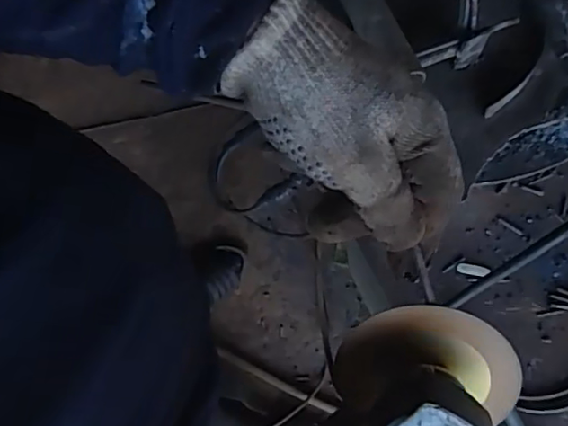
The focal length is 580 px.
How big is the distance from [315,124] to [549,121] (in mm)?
295

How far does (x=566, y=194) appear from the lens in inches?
29.92

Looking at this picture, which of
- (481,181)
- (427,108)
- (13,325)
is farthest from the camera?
(481,181)

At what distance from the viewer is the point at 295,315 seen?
4.125 feet

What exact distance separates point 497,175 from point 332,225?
0.245 m

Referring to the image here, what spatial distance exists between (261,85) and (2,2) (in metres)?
0.126

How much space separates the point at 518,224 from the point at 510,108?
1.082 ft

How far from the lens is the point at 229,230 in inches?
52.02

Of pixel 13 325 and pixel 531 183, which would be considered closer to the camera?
pixel 13 325

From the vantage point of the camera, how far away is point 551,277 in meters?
0.731

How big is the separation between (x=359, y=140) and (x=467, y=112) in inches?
9.70

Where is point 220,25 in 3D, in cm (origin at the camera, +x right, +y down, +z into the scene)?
(-2.7, -8.3, 25.6)

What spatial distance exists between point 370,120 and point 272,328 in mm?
1036

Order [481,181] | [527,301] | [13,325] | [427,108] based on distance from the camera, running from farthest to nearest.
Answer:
[527,301], [481,181], [427,108], [13,325]

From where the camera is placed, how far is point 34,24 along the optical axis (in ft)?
0.914

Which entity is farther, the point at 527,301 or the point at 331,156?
the point at 527,301

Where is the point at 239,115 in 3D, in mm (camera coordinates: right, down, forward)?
(-98, -228, 1343)

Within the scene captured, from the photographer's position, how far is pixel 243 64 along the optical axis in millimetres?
260

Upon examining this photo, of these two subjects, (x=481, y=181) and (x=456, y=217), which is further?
(x=456, y=217)

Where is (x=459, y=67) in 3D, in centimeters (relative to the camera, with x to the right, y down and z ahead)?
(15.0, -12.4, 47.7)

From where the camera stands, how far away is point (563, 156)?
0.474 metres

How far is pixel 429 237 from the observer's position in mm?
291

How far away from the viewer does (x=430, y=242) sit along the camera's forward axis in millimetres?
293
